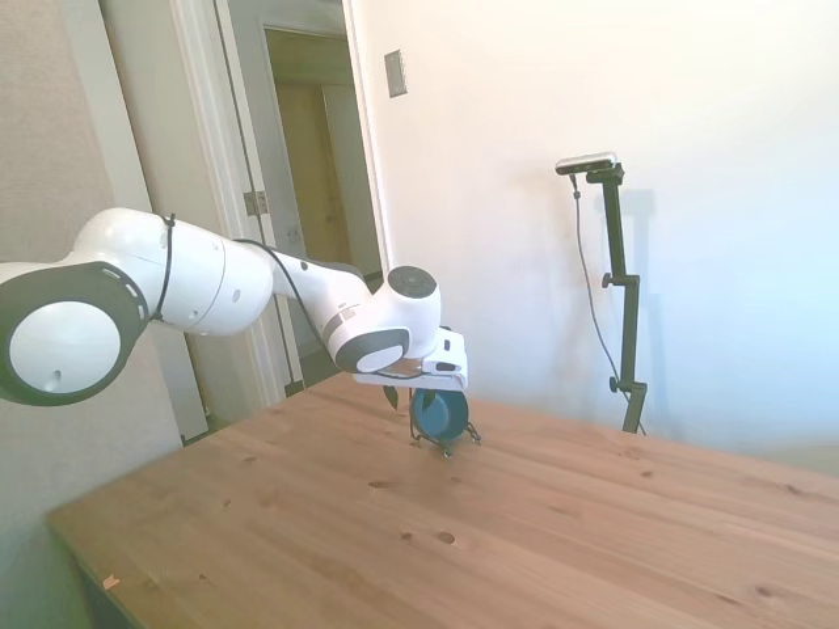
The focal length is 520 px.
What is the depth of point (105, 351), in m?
0.393
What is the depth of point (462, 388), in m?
0.881
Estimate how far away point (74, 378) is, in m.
0.379
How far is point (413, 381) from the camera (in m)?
0.881
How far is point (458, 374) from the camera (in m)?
0.838
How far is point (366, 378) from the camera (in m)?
0.884
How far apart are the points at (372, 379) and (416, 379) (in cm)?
7.5
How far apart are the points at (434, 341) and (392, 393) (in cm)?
18.5
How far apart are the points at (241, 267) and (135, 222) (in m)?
0.106
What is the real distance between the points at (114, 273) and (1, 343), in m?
0.099
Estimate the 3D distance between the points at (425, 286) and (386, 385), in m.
0.267
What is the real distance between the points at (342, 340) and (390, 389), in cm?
24.8
